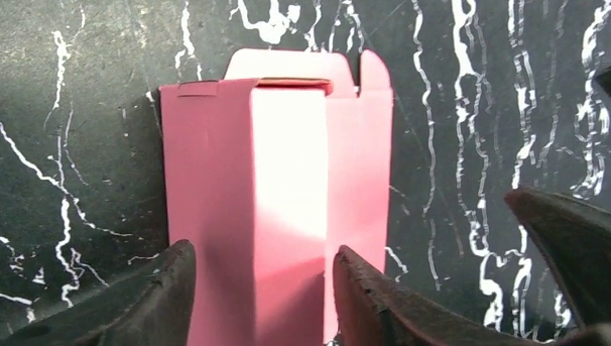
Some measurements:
how far away is pixel [310, 315] from the camera in this shot
Use mm. Roughly is fine. Format: JSON Answer: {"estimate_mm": 129}
What distance is pixel [89, 48] from the camera at? Use mm. Roughly is fine. Format: JSON Answer: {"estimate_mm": 159}
Depth check: is pixel [233, 168] in front of pixel [319, 32] from the camera's point of view? Format: JSON Answer: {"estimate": true}
Answer this for the image: pixel [246, 275] closer to the camera than pixel [177, 36]? Format: JSON Answer: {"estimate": true}
How far is pixel [96, 240] from where the picture was taken? Use mm. Roughly is fine. Format: JSON Answer: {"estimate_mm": 169}
Can you estimate how far pixel [310, 315] is from pixel [177, 36]? Use mm. Roughly is fine. Format: JSON Answer: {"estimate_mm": 122}
I need the actual distance from pixel [319, 32] to pixel [233, 168], not the on-screen one. Use mm. Roughly is fine. Format: JSON Answer: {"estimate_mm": 117}
